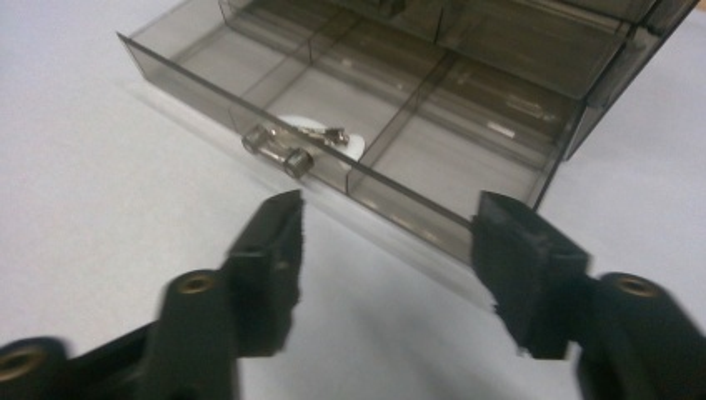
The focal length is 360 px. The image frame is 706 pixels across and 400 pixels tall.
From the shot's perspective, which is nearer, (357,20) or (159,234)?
(159,234)

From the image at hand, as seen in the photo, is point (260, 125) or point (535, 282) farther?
point (260, 125)

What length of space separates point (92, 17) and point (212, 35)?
0.089 m

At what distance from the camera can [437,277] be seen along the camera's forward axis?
15.1 cm

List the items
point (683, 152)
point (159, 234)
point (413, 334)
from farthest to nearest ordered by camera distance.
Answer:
point (683, 152) > point (159, 234) > point (413, 334)

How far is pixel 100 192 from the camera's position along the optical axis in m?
0.173

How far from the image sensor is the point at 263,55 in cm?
22.7

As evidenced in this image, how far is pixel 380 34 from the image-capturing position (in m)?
0.237

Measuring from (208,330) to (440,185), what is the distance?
5.51 inches

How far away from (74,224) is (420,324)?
15.9 cm

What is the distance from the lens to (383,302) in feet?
0.478

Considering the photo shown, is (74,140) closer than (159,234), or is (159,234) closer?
(159,234)

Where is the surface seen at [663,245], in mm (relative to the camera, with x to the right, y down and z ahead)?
(138, 20, 159)

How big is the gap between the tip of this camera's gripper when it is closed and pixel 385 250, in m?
0.048

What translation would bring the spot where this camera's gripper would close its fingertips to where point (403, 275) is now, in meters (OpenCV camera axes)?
(0.013, 0.025, 0.039)

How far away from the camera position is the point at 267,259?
0.069 m

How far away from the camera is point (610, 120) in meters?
0.201

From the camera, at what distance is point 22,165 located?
0.593ft

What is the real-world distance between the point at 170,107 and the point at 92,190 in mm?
61

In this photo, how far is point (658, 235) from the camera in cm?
16.2

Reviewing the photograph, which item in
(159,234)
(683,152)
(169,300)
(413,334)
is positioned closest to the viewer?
(169,300)

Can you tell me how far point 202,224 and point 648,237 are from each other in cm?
20.1

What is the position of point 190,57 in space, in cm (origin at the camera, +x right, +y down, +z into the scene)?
(-10.2, -8.9, 22.6)

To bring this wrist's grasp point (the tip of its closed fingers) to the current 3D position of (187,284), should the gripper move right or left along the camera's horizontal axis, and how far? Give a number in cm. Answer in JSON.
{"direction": "left", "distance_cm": 3.9}

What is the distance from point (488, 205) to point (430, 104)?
0.128m

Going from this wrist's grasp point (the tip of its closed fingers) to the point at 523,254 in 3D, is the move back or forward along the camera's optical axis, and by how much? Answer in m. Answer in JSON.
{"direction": "back", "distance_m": 0.039}

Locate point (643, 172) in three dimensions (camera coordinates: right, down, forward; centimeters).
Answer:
(14.7, -1.4, 18.1)
